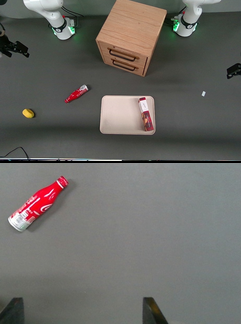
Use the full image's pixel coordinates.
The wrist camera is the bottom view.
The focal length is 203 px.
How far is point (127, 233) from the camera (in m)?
0.58
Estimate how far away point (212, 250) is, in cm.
58.1
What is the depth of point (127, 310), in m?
0.61
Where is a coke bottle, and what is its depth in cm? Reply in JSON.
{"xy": [38, 204], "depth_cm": 52.5}
